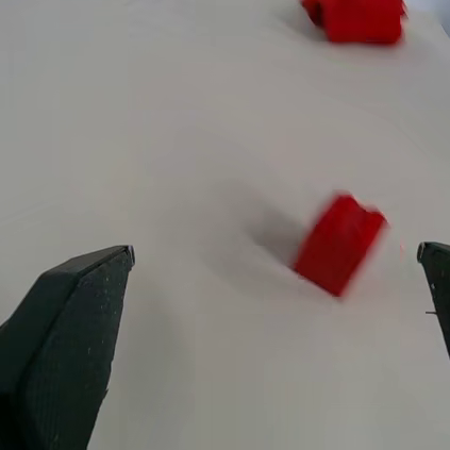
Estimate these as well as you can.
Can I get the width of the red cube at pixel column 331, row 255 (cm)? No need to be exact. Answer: about 3 centimeters
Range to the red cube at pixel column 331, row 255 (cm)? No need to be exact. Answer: about 20 centimeters
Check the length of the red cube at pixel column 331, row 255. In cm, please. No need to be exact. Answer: about 4 centimeters
